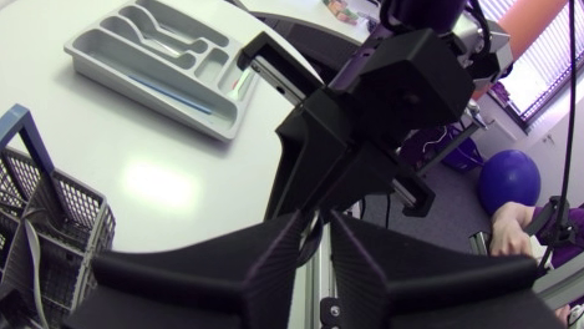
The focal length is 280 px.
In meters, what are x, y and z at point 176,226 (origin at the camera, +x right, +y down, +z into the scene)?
(-0.156, 0.084, 0.353)

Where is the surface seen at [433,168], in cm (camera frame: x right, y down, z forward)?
(129.8, 5.6, 236.4)

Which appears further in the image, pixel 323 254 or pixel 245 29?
pixel 245 29

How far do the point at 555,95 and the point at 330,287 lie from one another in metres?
3.782

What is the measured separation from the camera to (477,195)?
8.304ft

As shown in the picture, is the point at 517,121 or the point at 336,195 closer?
the point at 336,195

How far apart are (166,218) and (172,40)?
39.6 centimetres

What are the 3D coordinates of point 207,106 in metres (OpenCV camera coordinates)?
(-0.157, -0.104, 0.496)

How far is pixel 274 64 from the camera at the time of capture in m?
0.159

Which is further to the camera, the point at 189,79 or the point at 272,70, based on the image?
the point at 189,79

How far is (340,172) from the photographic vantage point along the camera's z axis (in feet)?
0.506

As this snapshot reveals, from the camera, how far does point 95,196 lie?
8.38 inches

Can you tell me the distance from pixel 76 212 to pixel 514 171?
9.744ft

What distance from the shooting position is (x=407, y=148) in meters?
1.777

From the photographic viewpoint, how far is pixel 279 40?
2.625 ft

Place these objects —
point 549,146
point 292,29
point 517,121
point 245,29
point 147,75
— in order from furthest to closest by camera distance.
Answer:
point 517,121 > point 549,146 > point 292,29 > point 245,29 > point 147,75

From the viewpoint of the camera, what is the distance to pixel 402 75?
12.0cm

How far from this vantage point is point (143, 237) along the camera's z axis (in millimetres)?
320

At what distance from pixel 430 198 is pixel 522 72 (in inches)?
135.22

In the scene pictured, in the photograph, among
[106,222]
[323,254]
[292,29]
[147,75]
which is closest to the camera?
[106,222]

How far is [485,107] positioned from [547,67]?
1040mm

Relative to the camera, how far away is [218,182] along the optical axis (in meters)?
0.427

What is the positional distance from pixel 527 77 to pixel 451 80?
3558mm
